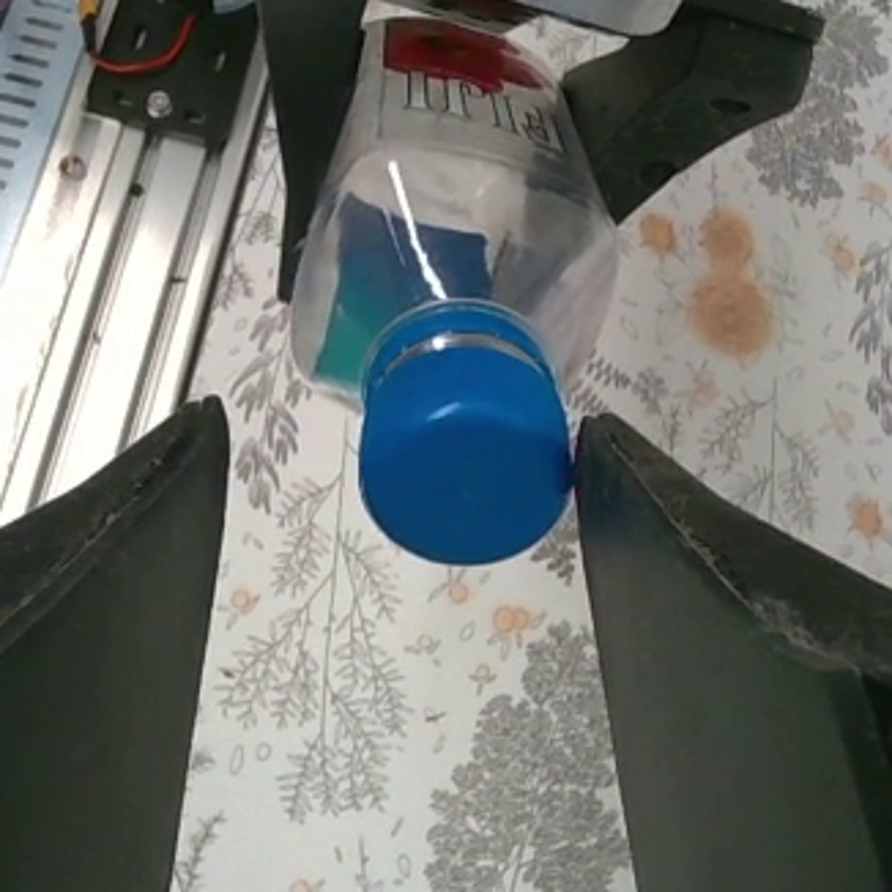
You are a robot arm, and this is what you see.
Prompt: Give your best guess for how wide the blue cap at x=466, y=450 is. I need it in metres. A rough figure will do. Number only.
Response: 0.03

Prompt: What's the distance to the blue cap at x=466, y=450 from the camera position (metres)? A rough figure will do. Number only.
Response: 0.15

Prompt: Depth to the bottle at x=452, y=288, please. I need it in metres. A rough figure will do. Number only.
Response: 0.18

